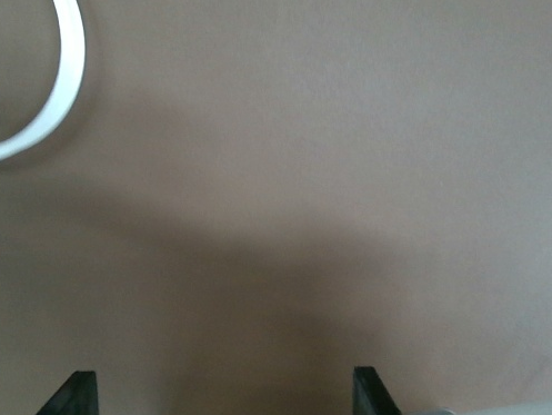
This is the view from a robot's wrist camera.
Estimate how far from the lens the curved white plastic strip at 53,116 is. Answer in inches. A rough figure will do.
The range from the camera to the curved white plastic strip at 53,116 is 11in.
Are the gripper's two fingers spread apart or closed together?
spread apart
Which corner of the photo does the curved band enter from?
the top left
What's the spatial distance between the curved white plastic strip at 53,116 and the surface at 361,173, in inches? A rough figure will do.
In the real scene, the curved white plastic strip at 53,116 and the surface at 361,173 are separated by 9in, point to point.
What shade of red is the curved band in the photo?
The curved band isn't red; it is white.
